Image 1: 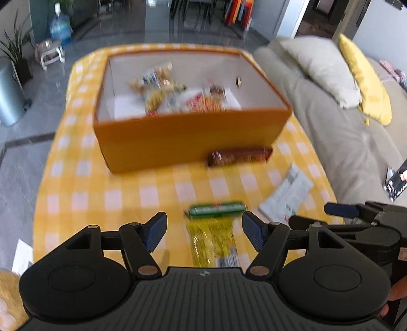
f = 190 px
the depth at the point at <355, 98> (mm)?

569

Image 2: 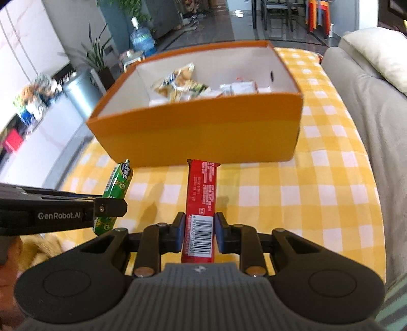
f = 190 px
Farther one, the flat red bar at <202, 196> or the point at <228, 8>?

point at <228, 8>

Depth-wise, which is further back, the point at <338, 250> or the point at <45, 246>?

point at <45, 246>

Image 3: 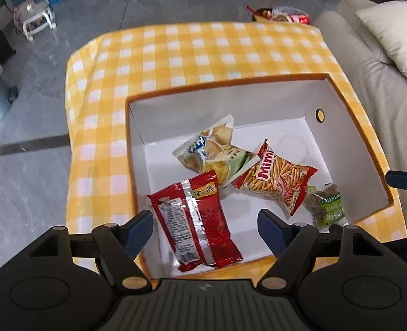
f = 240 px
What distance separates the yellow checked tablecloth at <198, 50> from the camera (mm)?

472

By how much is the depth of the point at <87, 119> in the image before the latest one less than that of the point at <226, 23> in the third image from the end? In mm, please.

1886

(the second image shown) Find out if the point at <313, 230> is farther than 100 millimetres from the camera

yes

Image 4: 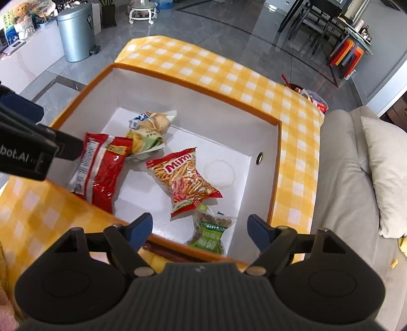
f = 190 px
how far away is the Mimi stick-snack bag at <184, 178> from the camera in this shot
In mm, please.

273

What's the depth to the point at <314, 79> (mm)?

1504

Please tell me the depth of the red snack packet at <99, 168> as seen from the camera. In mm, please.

247

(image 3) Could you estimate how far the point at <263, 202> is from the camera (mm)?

332

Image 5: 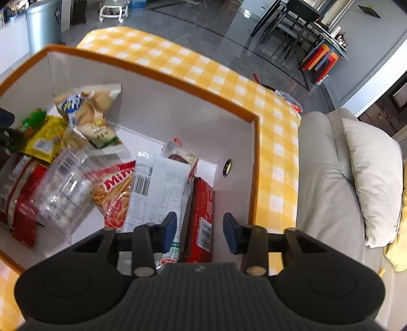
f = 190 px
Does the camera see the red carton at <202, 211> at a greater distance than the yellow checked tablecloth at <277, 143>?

no

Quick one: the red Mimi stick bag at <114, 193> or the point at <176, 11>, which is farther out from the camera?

point at <176, 11>

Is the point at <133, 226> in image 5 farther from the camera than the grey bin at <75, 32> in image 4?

no

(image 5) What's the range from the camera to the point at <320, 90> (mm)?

2020

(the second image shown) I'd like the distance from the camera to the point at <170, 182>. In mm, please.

283

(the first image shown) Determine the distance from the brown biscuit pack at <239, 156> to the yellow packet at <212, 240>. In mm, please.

145

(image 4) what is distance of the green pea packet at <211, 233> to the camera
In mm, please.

246

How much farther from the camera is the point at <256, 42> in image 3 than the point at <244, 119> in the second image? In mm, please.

281

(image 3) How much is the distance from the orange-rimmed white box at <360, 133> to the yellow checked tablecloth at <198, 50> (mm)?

367

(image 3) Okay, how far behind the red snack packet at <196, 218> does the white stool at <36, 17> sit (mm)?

798

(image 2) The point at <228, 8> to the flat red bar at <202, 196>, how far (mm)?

5032

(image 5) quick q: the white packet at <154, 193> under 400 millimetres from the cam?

yes

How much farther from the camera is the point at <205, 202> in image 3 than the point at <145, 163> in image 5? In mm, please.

86

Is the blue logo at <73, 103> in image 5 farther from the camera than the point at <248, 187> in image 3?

no

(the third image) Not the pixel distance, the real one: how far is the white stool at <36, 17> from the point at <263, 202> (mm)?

1787

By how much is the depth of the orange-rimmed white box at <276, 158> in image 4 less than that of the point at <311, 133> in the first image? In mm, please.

334

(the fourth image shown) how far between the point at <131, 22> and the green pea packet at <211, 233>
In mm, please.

1888

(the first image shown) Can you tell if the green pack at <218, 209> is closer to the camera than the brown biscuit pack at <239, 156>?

yes

